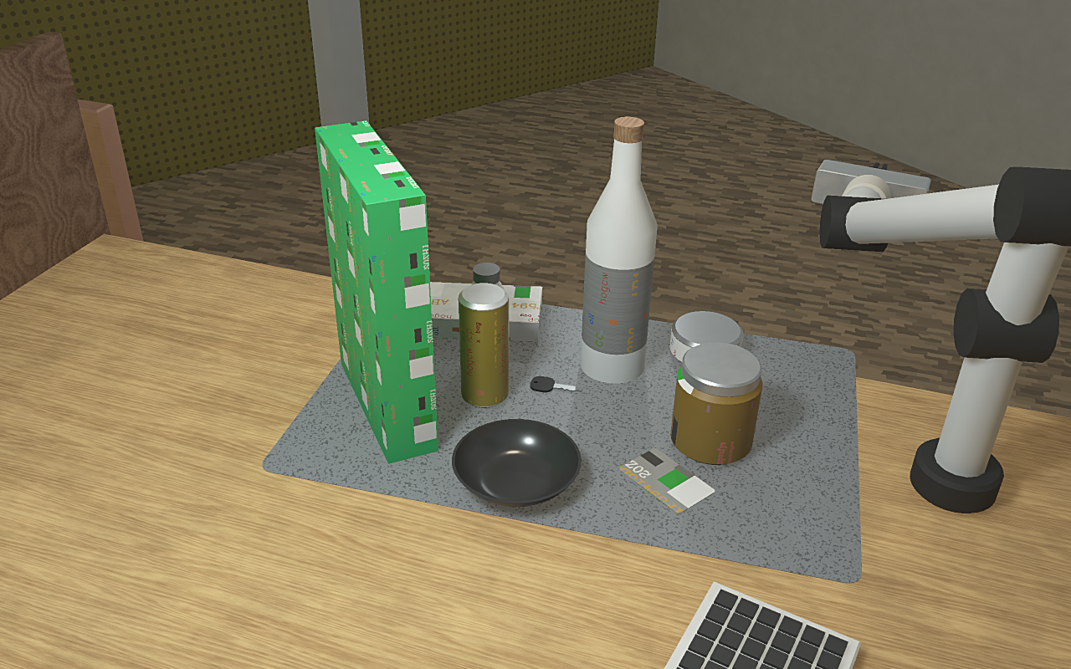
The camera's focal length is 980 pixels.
What's nearer the camera in this picture, the spot at pixel (996,169) or the spot at pixel (149,400)?
The spot at pixel (149,400)
What distance separates the bottle @ (619,267) from the camera (millimeters)?
1050 millimetres
Depth difference? the key @ (550,385) vs. the box @ (381,286). I need it in millimeters.
227 millimetres
Can you tell me whether the spot at pixel (221,323) or the card @ (667,480) is closer to the camera?
The card @ (667,480)
Compared with the spot at pixel (694,323), is the spot at pixel (463,20) closer to the camera? (Y/N)
N
Does the spot at pixel (668,380) or the spot at pixel (271,517) sit farther from the camera?
The spot at pixel (668,380)
Give the 3D distance separating the bottle @ (619,267) and the spot at pixel (996,169). I need it in millimeters.
3244 millimetres
